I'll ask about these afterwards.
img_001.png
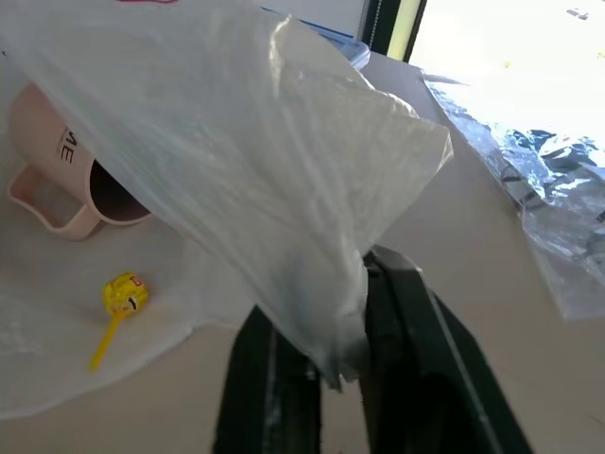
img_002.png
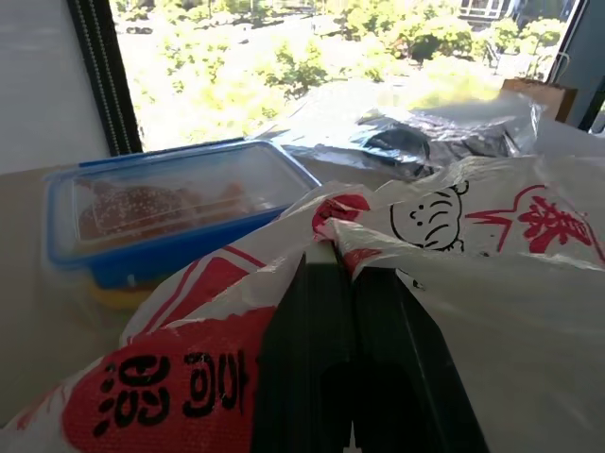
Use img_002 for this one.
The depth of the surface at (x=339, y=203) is 12.7 centimeters.
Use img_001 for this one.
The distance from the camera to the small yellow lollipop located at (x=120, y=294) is 21.1 centimeters.
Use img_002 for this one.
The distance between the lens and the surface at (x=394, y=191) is 13.0 centimeters.
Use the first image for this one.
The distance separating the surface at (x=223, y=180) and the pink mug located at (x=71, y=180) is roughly 19.0 centimeters.
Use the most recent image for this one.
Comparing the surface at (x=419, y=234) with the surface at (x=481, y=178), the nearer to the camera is the surface at (x=419, y=234).
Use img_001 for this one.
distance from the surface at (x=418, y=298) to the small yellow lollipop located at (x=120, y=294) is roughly 19.2 centimeters
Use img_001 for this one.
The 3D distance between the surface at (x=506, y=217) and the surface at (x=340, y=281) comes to 30.1 centimeters.
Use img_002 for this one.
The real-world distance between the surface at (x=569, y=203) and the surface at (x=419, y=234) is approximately 7.1 centimeters.
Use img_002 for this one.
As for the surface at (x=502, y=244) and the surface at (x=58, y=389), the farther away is the surface at (x=502, y=244).
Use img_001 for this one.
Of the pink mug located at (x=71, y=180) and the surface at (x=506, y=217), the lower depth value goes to the pink mug located at (x=71, y=180).
